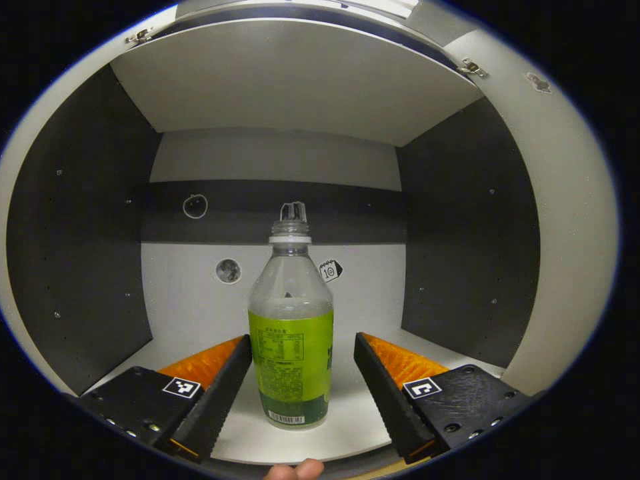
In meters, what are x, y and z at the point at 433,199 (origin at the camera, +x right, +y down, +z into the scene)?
(0.188, -0.078, 0.318)

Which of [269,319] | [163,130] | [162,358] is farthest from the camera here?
[163,130]

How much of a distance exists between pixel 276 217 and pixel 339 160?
0.16m

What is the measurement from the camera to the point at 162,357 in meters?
0.21

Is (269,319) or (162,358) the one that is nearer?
(269,319)

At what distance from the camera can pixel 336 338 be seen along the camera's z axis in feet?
1.17

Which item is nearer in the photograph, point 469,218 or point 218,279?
point 469,218

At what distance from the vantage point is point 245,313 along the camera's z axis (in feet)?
1.02

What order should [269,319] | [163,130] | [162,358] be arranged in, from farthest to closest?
[163,130] > [162,358] > [269,319]

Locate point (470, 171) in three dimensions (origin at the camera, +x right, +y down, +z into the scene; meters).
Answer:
(0.212, -0.110, 0.233)

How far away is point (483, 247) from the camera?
224mm

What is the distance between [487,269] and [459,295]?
0.07 meters

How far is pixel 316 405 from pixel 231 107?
40.9 cm

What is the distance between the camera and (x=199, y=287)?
291mm

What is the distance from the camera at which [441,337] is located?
0.933 feet

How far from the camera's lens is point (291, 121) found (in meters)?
0.30

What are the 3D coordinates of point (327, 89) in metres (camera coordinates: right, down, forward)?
(0.012, -0.230, 0.223)

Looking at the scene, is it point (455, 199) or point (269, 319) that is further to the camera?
point (455, 199)

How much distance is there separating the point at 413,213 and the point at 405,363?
331 millimetres

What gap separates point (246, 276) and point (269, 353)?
0.716ft

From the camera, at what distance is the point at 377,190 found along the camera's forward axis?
0.38 metres

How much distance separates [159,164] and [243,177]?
0.530 feet

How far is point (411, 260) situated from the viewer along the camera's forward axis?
379 mm
